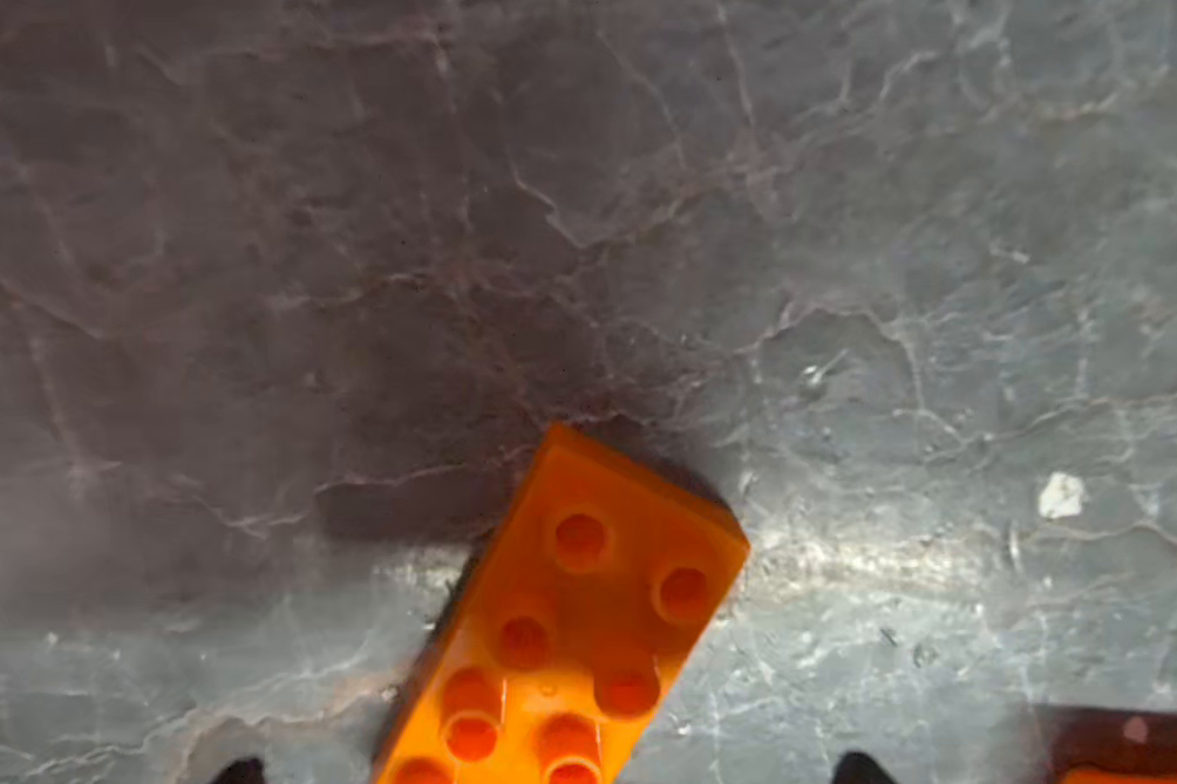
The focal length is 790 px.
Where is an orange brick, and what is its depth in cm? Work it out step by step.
Location: (613, 559)
Endpoints: (451, 619), (647, 724)
Apparent size = sqrt((647 - 451)^2 + (724 - 619)^2) = 222 px
Physical size: about 3.1 cm
Depth = focal length * physical size / apparent size = 790 * 3.1 / 222 = 11.0 cm
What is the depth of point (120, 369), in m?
0.112
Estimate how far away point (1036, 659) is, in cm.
12.6
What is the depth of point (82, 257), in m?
0.108
